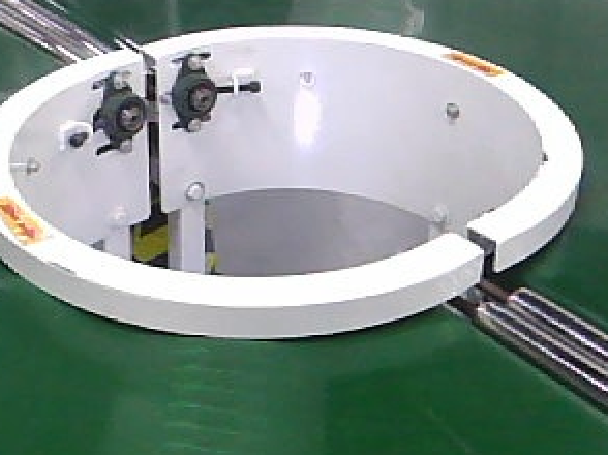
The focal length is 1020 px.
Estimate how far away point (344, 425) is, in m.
0.74
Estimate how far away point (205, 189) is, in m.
1.38
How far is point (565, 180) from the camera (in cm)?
98.5
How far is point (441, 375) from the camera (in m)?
0.79
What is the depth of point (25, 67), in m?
1.33
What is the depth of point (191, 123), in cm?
133.4
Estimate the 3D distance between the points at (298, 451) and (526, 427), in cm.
17.1
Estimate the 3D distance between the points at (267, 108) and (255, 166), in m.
0.09
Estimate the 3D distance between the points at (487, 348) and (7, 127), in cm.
54.9
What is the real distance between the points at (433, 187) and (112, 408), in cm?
66.9
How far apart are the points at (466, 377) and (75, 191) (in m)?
0.59
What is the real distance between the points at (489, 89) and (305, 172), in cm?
30.9
